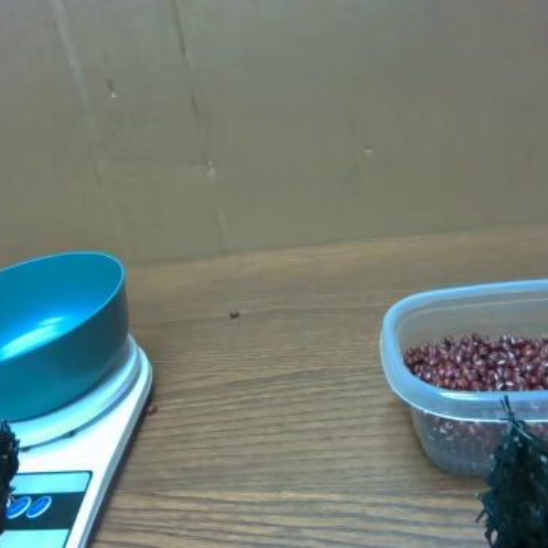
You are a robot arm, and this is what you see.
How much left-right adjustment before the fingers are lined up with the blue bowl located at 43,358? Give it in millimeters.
139 millimeters left
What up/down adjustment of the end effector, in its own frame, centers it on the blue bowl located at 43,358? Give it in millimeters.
110 millimeters down
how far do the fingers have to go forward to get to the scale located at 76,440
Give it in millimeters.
190 millimeters
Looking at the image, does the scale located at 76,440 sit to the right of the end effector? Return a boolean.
False
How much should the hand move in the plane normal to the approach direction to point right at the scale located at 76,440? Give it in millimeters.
127 millimeters left, 178 millimeters down
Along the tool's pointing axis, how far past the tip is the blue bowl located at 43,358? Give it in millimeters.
191 millimeters
